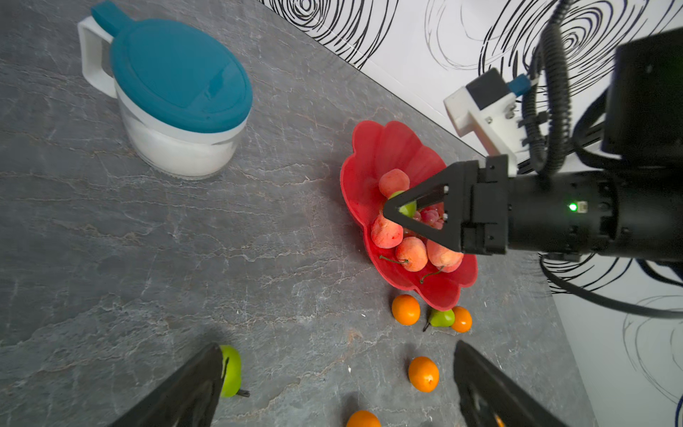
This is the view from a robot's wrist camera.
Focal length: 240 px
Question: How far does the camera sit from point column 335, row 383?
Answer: About 23.0 cm from the camera.

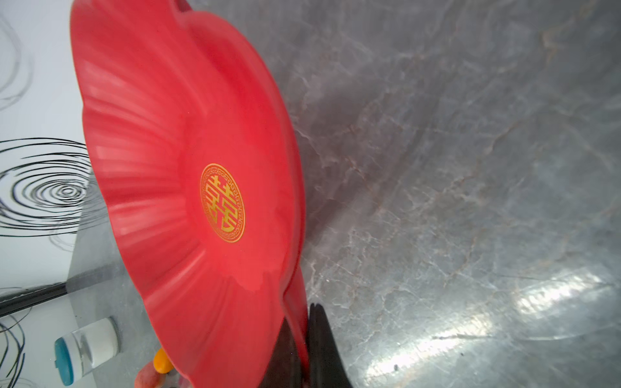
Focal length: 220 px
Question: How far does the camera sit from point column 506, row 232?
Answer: About 11.8 cm from the camera.

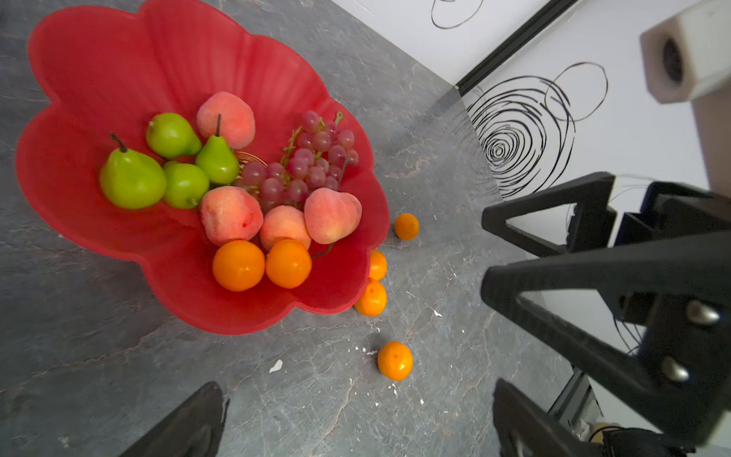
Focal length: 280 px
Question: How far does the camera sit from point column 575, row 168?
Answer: About 64.9 cm from the camera.

